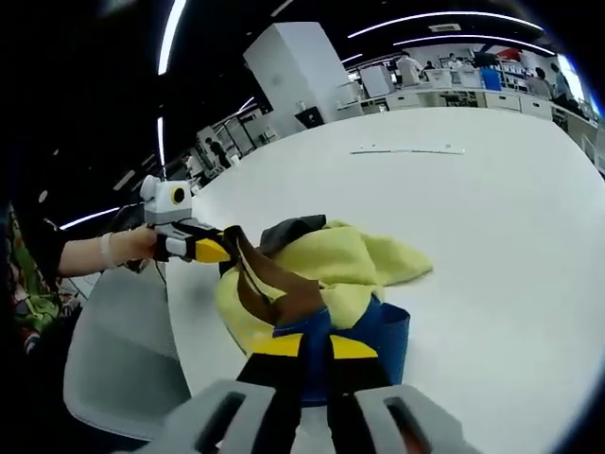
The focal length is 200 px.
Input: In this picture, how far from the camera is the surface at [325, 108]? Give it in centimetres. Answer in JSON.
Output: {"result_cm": 229.5}
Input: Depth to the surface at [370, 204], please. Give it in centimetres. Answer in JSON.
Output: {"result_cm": 26.8}
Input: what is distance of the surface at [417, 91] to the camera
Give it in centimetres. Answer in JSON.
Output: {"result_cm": 142.7}
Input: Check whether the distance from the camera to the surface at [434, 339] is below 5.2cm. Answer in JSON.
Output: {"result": false}
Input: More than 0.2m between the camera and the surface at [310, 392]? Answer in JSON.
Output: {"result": false}
